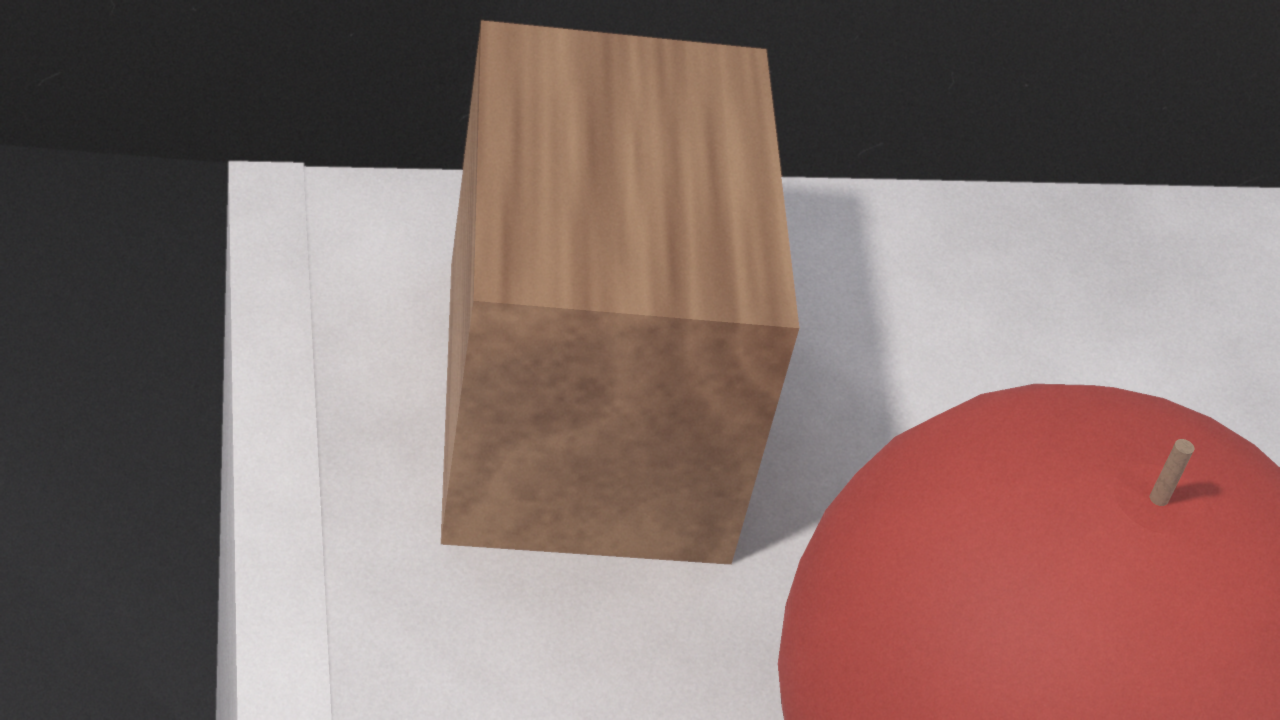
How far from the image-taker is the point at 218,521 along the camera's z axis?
0.637 m

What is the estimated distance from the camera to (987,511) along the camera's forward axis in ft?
0.929

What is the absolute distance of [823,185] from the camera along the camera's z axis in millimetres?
437

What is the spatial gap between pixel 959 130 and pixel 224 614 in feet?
1.278

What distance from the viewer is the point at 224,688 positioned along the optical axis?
1.424ft

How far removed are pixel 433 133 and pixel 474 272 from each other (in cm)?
42.4

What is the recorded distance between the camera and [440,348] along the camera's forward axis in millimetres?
389

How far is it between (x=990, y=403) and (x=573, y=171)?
0.258ft

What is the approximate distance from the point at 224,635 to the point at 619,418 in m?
0.135

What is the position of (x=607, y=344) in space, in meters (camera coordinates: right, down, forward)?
(-0.005, -0.002, 0.326)

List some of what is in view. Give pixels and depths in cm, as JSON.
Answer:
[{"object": "block", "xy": [614, 296], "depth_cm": 32.4}]

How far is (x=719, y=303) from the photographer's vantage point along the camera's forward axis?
0.326 meters

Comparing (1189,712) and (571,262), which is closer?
(1189,712)

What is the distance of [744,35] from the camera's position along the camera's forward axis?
716mm

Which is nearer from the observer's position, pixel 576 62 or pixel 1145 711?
pixel 1145 711

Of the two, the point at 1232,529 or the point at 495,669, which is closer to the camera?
the point at 1232,529

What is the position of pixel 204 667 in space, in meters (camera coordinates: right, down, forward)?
(-0.120, 0.085, 0.601)

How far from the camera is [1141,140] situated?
29.82 inches
